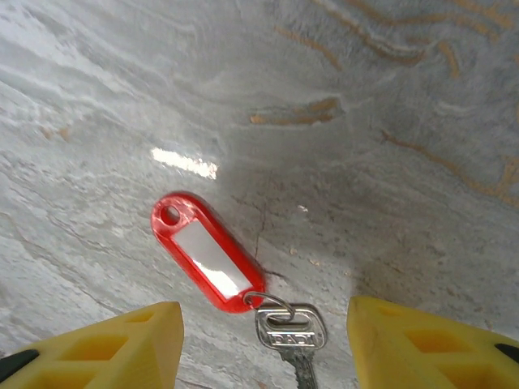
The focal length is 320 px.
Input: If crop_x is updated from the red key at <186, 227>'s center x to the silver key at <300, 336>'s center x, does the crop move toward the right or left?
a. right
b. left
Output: a. right
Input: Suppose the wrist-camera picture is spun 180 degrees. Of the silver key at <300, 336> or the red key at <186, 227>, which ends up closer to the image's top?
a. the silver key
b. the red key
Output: a. the silver key
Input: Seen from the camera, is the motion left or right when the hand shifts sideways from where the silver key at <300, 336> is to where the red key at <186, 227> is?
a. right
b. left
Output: b. left
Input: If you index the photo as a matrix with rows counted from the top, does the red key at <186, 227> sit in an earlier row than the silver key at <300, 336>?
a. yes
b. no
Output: a. yes
